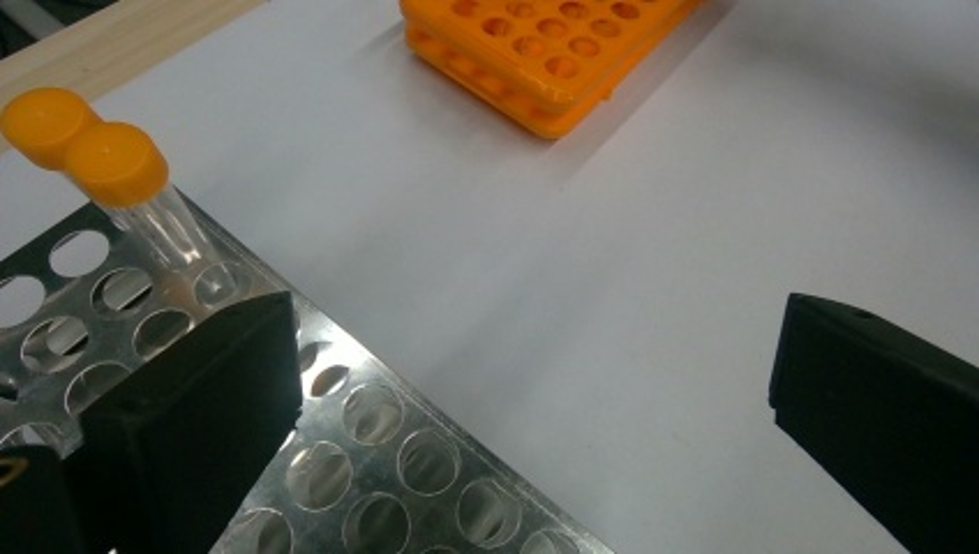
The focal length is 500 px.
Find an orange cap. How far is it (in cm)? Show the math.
Position in the image: (116, 167)
Opposite edges: (88, 194), (147, 135)
Size in the image = √((147 - 88)² + (194 - 135)²) = 83 px
Actual size ≈ 2.1 cm
Distance = focal length × actual size / size in the image = 500 × 2.1 / 83 = 12.7 cm
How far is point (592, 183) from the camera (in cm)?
29.7
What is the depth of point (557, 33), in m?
0.285
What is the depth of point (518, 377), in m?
0.241
